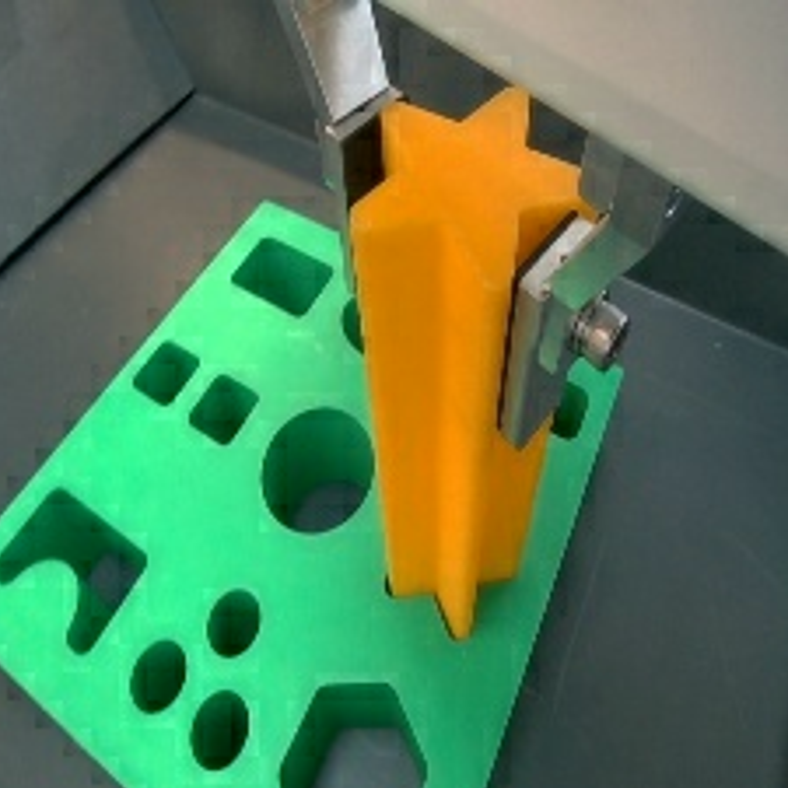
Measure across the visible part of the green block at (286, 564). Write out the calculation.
Actual size ~ 23.1 cm
Edges: (57, 452), (519, 678)
Size in pixels = sqrt((519 - 57)**2 + (678 - 452)**2) = 514 px
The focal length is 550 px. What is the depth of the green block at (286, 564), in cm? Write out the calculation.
Depth = focal length * actual size / size in pixels = 550 * 23.1 / 514 = 24.7 cm
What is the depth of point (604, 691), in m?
0.26
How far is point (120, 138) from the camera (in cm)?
44.7
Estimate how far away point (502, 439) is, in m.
0.15
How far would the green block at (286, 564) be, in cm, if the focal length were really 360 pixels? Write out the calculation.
Depth = focal length * actual size / size in pixels = 360 * 23.1 / 514 = 16.2 cm
